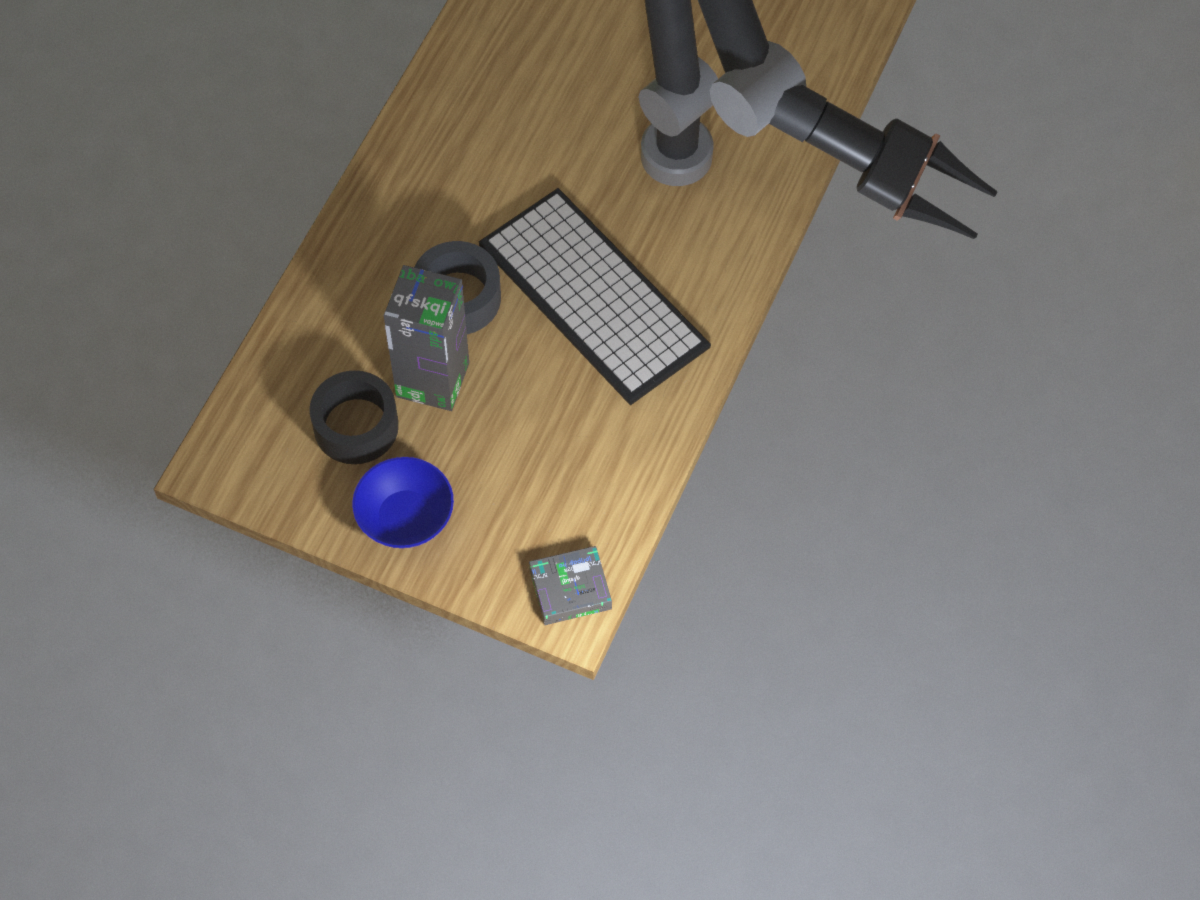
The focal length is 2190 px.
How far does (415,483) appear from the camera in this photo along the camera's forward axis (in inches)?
103.11

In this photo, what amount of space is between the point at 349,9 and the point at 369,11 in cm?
3.5

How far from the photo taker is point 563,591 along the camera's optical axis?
2538 millimetres

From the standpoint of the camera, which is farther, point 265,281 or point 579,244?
point 265,281

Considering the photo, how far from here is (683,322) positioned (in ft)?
8.927

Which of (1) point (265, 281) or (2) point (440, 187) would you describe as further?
(1) point (265, 281)

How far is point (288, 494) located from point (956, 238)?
4.718ft

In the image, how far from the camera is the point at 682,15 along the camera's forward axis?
259.2 centimetres

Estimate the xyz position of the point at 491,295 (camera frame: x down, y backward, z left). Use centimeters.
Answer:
(-19.1, -269.7, 13.4)

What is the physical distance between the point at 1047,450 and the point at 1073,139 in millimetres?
603

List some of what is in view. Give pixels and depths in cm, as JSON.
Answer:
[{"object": "box", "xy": [570, 585], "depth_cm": 254.1}]

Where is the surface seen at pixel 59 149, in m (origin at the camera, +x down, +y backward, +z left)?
(-0.506, -3.682, 0.911)

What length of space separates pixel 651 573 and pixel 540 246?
732 mm

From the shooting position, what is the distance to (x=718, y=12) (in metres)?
2.331

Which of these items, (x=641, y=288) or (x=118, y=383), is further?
(x=118, y=383)

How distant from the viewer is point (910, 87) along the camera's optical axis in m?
3.754

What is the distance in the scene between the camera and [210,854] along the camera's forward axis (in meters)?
3.120

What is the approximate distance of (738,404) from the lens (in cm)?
346.4
